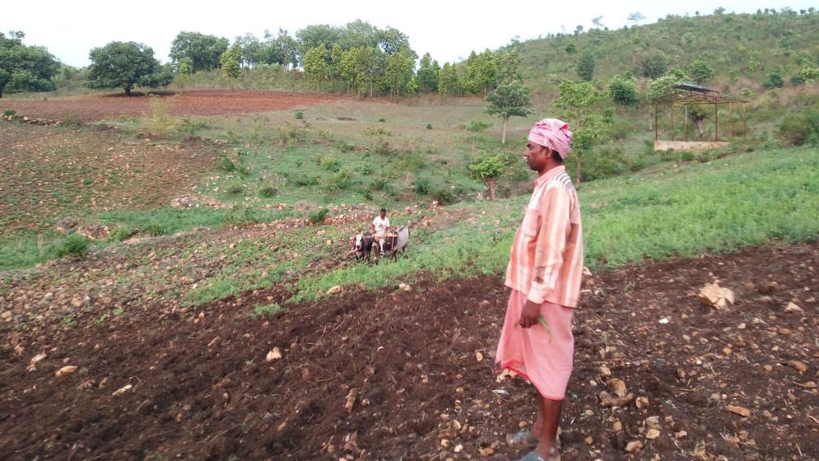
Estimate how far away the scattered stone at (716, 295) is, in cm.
386.5
